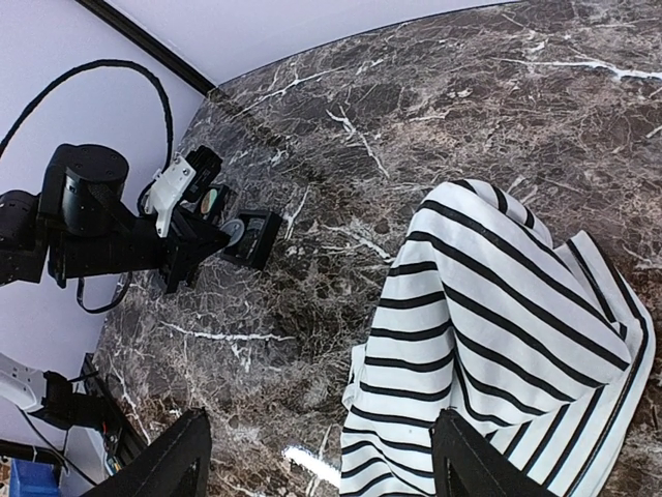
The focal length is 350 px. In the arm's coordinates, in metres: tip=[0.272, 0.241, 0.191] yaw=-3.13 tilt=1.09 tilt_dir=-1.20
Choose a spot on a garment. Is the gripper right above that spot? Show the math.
Garment: at (504, 328)
Going straight down, the gripper lands at: (461, 424)
Offset right in the picture ≈ 0.047 m
Offset up in the picture ≈ 0.045 m
Picture right, in the arm's axes = (cos(yaw), sin(yaw)) = (cos(-3.13), sin(-3.13)) = (-1.000, -0.012)
Picture up, in the arm's axes = (-sin(yaw), cos(yaw)) = (0.012, -1.000)
Move = offset right · picture right + offset up · picture up = 0.047 · (-1.000, -0.012) + 0.045 · (0.012, -1.000) = (-0.046, -0.046) m
New position = tip + move = (0.272, 0.241) + (-0.046, -0.046) = (0.226, 0.195) m
Distance to move = √((-0.046)² + (-0.046)²) = 0.065 m
Lined up (within 0.02 m)? 0.065 ≥ 0.02, so no
